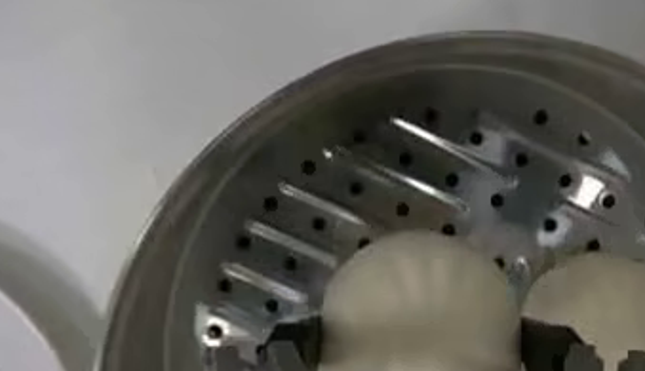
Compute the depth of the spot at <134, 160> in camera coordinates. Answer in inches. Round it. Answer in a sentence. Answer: The spot at <134, 160> sits about 18 in away.
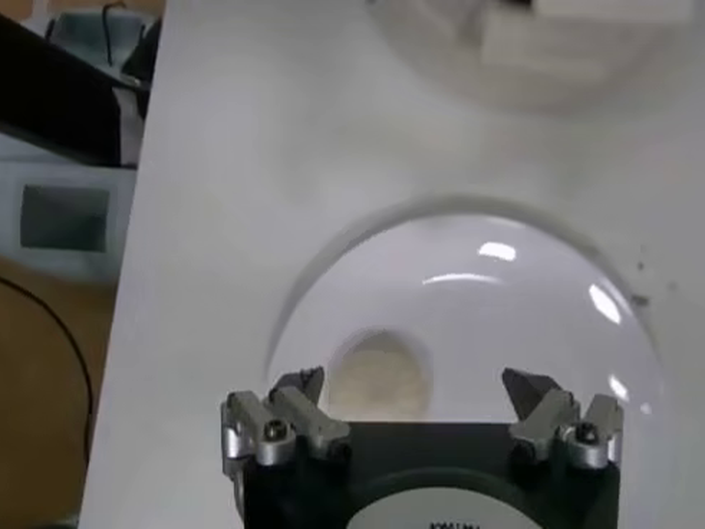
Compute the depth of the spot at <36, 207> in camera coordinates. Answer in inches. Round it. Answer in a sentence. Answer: The spot at <36, 207> sits about 39 in away.
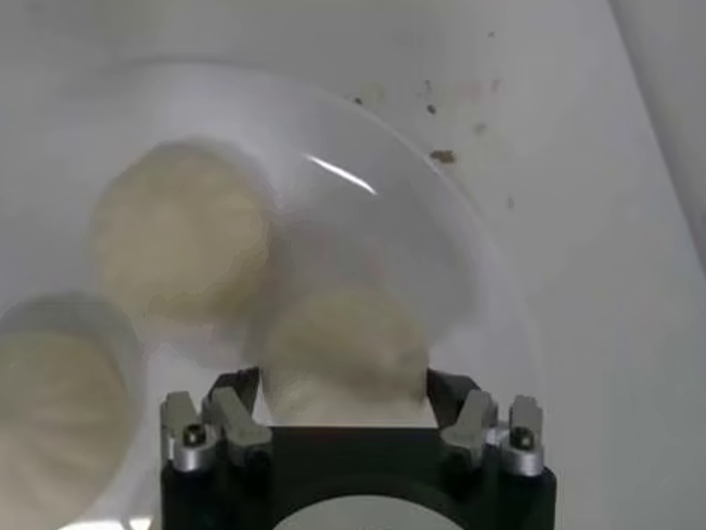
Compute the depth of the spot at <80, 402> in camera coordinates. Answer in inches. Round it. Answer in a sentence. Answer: The spot at <80, 402> sits about 7 in away.
